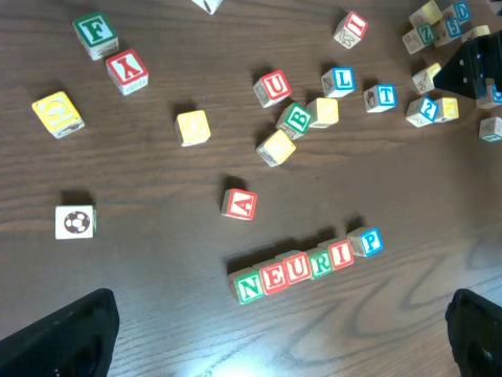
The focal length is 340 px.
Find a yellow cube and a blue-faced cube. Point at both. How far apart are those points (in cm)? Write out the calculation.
Yellow cube: pixel (191, 127), depth ≈ 36.4 cm
Blue-faced cube: pixel (338, 82), depth ≈ 43.5 cm
Difference in the image plane ≈ 18.3 cm
Depth difference = 43.5 − 36.4 = 7.1 cm
Distance = √(difference in the image plane² + depth difference²) = √(18.3² + 7.1²) = 19.6 cm
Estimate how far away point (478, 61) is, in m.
0.381
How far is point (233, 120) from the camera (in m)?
0.413
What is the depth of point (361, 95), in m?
0.485
